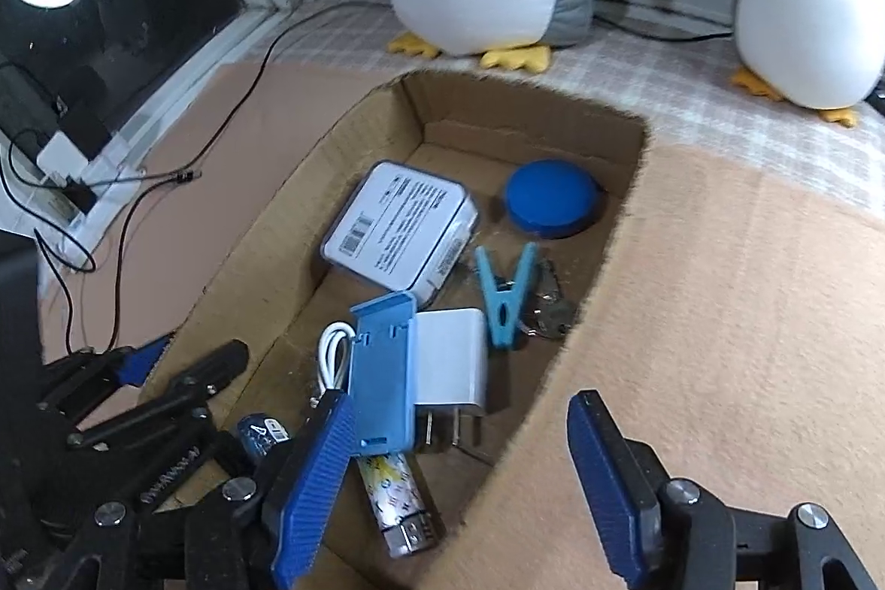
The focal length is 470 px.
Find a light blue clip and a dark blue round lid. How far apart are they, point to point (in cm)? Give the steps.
Light blue clip: at (504, 305), depth ≈ 22.5 cm
Dark blue round lid: at (551, 197), depth ≈ 24.5 cm
Difference across the image ≈ 6.3 cm
Depth difference = 24.5 - 22.5 = 2.0 cm
Distance = sqrt(difference across the image^2 + depth difference^2) = sqrt(6.3^2 + 2.0^2) = 6.6 cm
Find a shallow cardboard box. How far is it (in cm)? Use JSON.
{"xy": [455, 125], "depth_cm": 29.1}
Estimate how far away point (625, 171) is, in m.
0.237
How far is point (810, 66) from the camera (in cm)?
22.0
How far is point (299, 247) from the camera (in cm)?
25.9
